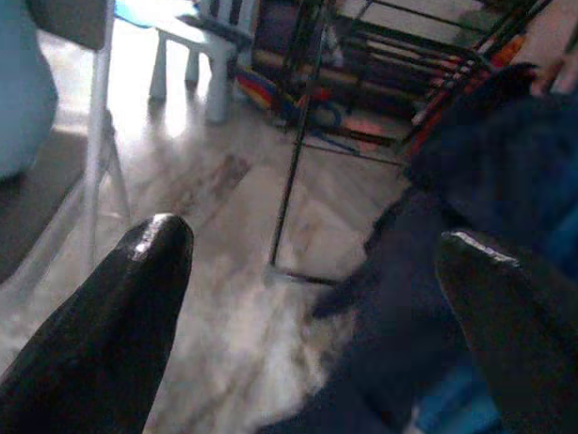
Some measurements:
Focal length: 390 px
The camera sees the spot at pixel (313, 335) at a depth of 35.7 inches.
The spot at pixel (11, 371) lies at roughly 2.2 inches from the camera.
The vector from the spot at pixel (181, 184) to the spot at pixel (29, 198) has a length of 25.5 inches.
